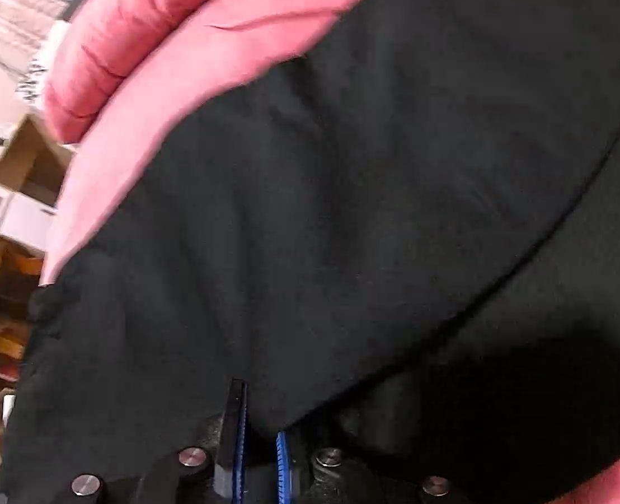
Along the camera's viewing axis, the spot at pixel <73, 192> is 47.4 cm out.
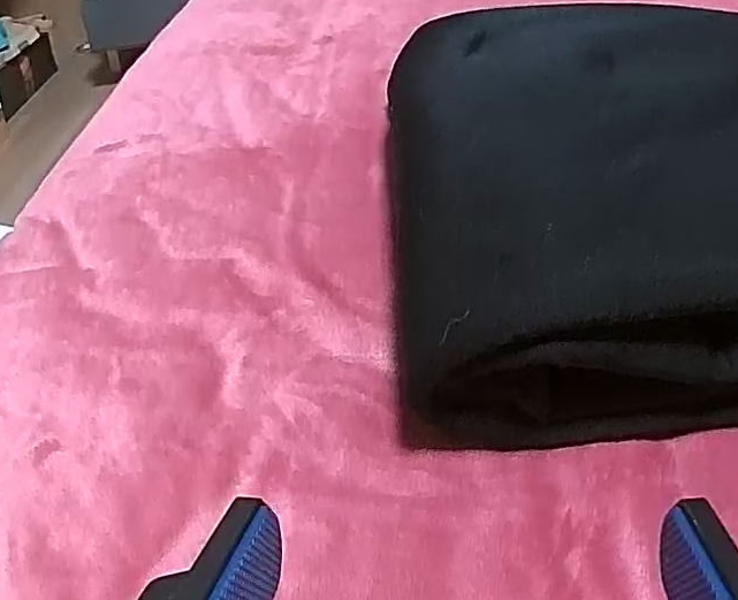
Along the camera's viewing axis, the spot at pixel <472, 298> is 20.4 cm out.
